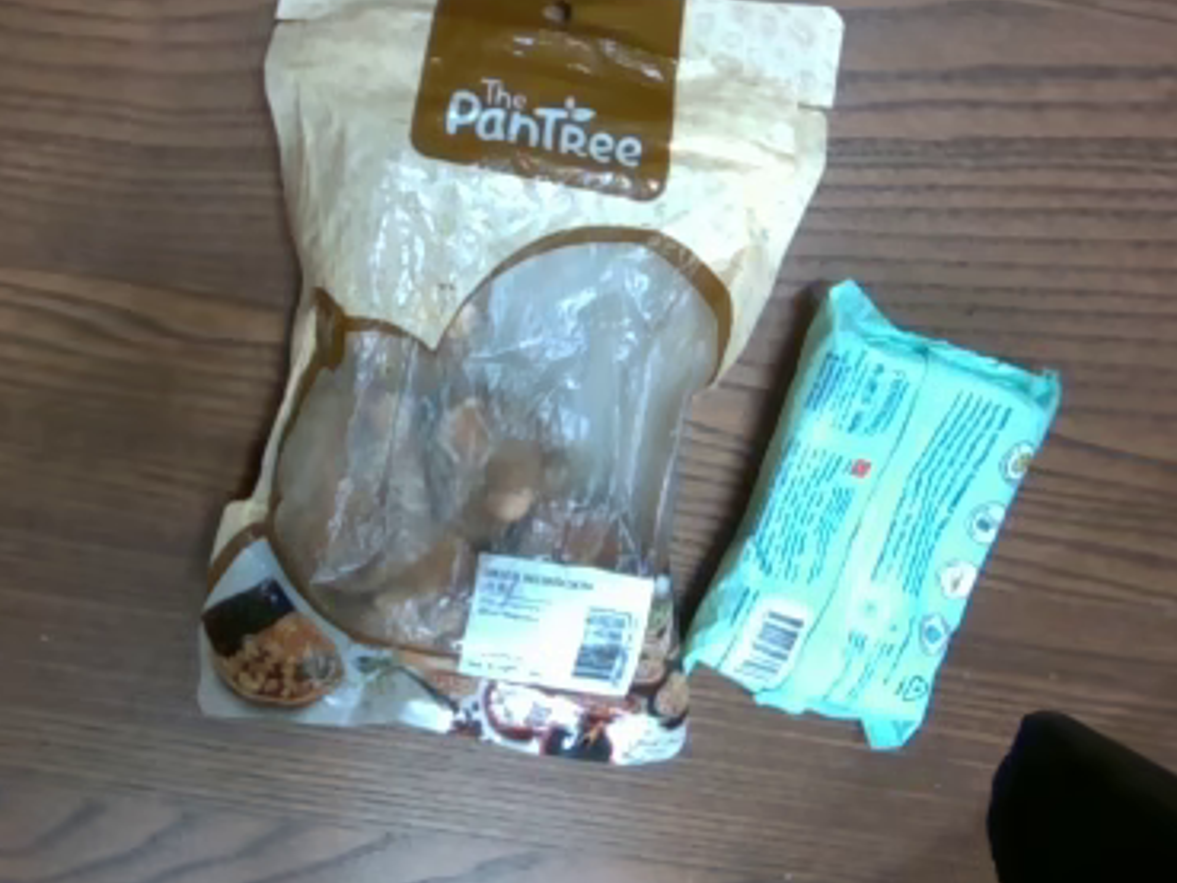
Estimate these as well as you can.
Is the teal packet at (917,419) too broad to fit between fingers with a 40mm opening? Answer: Yes.
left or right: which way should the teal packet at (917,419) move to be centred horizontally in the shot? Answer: Left.
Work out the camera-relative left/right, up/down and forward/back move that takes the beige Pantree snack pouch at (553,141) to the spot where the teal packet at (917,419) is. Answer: 104mm to the right, 75mm down, 12mm forward.
